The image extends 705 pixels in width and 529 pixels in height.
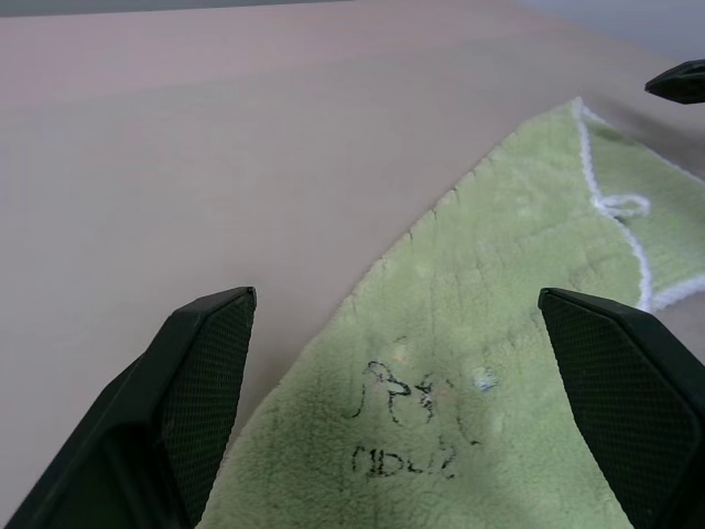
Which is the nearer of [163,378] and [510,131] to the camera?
[163,378]

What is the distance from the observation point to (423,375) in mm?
179

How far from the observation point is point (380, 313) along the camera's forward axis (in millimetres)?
201

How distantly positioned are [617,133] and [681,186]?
3.08 inches

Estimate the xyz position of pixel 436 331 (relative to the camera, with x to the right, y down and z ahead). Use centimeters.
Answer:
(3.8, 2.9, 19.6)

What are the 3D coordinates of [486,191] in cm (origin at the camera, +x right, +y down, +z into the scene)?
(8.9, -5.0, 28.8)

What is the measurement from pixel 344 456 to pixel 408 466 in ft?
0.075

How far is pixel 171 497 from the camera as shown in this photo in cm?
6.3

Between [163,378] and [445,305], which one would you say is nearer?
[163,378]

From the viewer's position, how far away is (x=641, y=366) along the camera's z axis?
0.222ft

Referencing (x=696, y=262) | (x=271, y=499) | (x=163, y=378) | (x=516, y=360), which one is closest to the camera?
(x=163, y=378)

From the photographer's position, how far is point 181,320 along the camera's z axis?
0.249 feet

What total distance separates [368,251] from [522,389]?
10.0cm

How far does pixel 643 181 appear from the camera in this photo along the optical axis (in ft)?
1.120

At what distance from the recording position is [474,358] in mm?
188

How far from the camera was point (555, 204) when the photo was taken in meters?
0.290

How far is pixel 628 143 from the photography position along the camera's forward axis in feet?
1.256

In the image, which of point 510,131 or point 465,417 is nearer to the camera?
point 465,417

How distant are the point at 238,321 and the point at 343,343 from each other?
0.095 meters

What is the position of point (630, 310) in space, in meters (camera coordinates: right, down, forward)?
(0.051, 0.008, 0.079)

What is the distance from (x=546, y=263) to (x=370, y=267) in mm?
103

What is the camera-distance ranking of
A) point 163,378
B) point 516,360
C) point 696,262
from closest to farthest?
point 163,378, point 516,360, point 696,262
